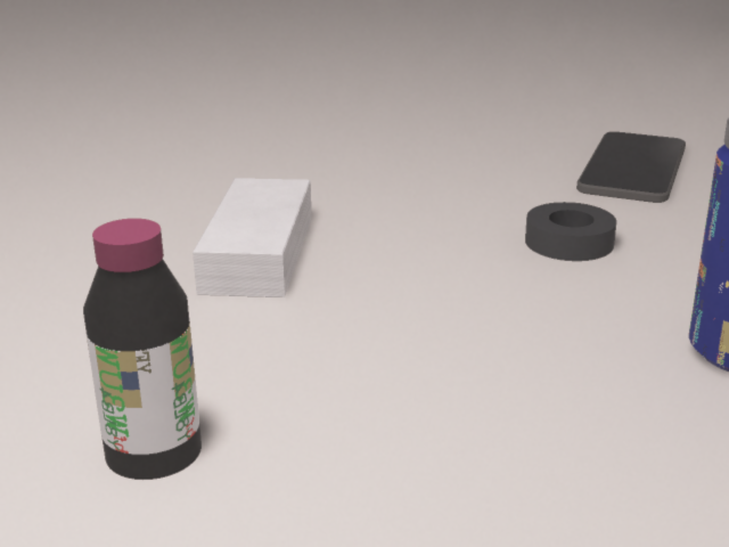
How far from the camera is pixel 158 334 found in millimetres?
443

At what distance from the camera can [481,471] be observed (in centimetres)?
47.7

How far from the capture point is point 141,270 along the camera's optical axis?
43.8 cm

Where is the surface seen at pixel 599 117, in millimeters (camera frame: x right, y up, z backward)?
(234, 155, -989)

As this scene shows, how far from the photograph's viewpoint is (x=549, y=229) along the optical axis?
0.691 metres

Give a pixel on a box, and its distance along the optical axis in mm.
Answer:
(254, 238), 649 mm

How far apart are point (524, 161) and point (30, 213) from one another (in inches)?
16.44

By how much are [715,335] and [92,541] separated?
34.3cm

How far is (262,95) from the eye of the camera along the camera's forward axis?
107.3cm

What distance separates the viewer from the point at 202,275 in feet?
2.098

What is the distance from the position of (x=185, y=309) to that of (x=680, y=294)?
1.122 feet

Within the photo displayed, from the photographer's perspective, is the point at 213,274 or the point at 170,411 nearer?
the point at 170,411

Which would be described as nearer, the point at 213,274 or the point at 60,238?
the point at 213,274

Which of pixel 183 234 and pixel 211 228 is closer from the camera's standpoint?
pixel 211 228

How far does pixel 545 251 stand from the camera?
0.694 metres

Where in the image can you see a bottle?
[141, 354]

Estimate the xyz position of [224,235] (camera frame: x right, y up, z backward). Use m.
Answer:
(-0.092, 0.025, -0.654)

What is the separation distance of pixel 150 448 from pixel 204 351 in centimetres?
12.2

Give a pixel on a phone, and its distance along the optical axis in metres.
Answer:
(632, 166), 0.835 metres

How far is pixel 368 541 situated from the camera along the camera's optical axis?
0.433m
